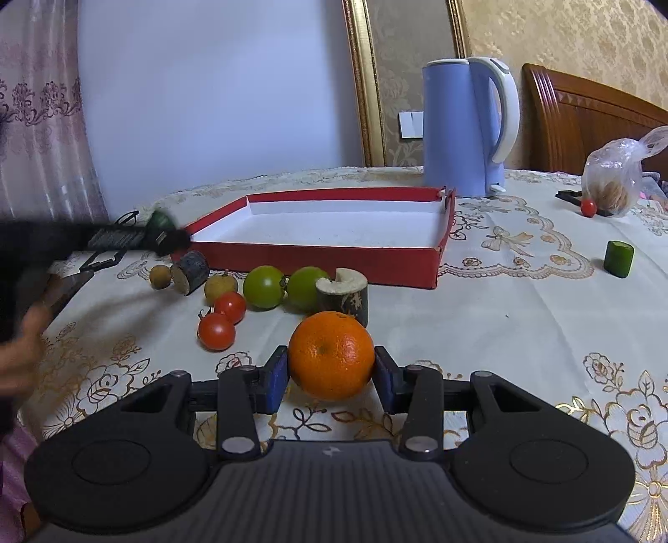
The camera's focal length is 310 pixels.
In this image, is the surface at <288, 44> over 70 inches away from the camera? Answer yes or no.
No.
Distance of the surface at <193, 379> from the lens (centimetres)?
Approximately 18.4 centimetres.
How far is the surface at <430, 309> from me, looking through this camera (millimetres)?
Approximately 218 millimetres.
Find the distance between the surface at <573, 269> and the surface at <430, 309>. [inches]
Approximately 6.4 inches.
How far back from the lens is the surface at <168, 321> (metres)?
Approximately 0.250 metres.
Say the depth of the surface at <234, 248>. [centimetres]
Approximately 29.7 centimetres.
